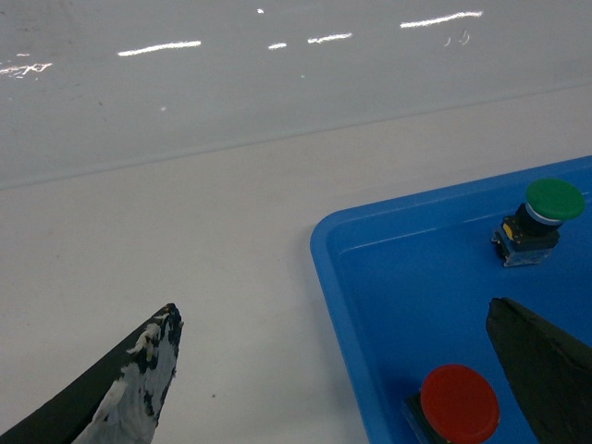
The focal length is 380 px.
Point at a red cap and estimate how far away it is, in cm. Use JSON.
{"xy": [460, 403], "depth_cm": 18.7}
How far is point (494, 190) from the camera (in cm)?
33.6
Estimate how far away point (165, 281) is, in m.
0.329
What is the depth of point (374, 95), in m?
0.458
